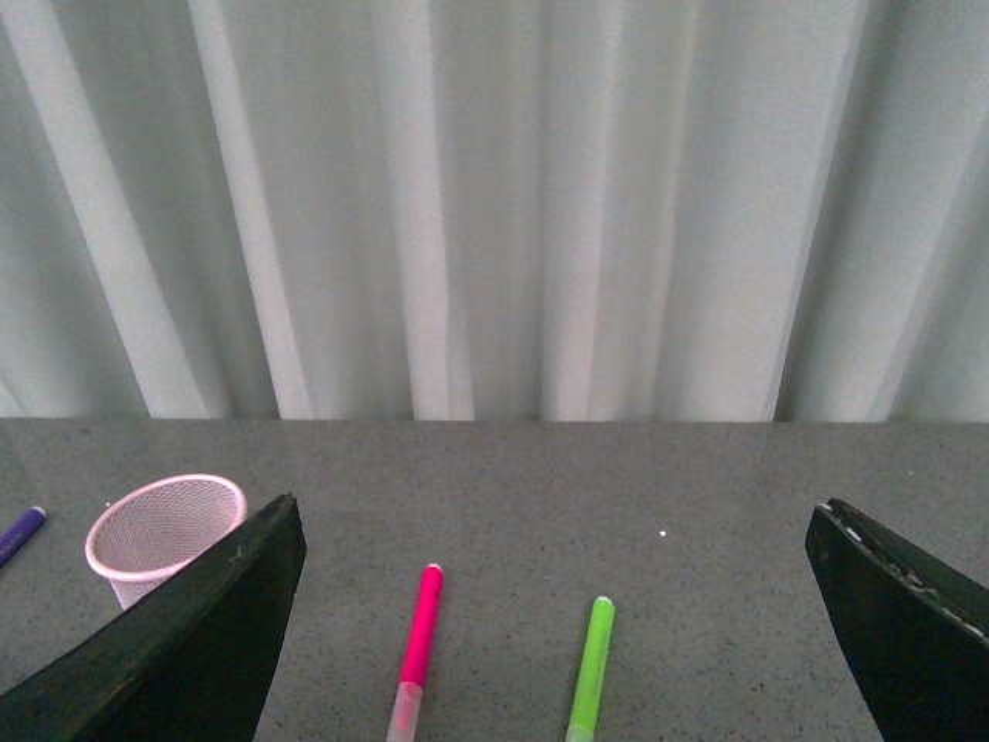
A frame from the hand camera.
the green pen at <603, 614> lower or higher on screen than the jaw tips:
Lower.
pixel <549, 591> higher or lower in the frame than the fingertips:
Lower.
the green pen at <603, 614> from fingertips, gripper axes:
6.6 cm to the right / 27.9 cm down / 20.6 cm forward.
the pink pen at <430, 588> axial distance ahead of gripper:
23.0 cm.
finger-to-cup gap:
39.7 cm.
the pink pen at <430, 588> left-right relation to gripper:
Left.
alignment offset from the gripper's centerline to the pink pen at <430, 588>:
5.5 cm to the left / 28.0 cm down.
